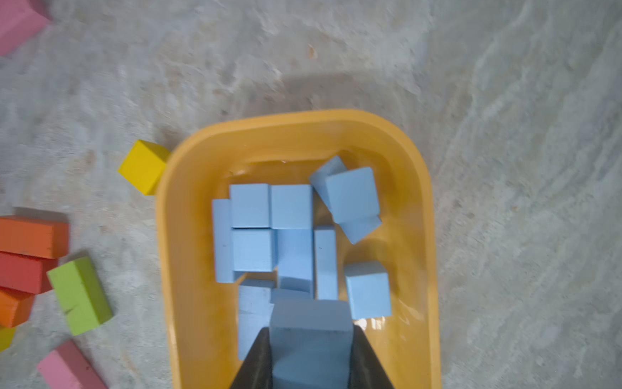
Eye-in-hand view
The surface at [539, 45] sits deeper in the scene than the surface at [286, 324], by 4.2 inches.
Relative to the camera, the surface at [30, 308] sits at a depth of 9.1 inches.
The surface at [513, 303] has a depth from the camera of 7.6 inches.
